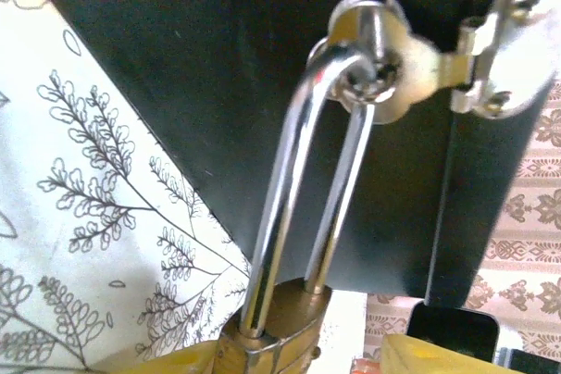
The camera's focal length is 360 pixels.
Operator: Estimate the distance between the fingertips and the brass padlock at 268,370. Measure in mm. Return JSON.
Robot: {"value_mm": 26}
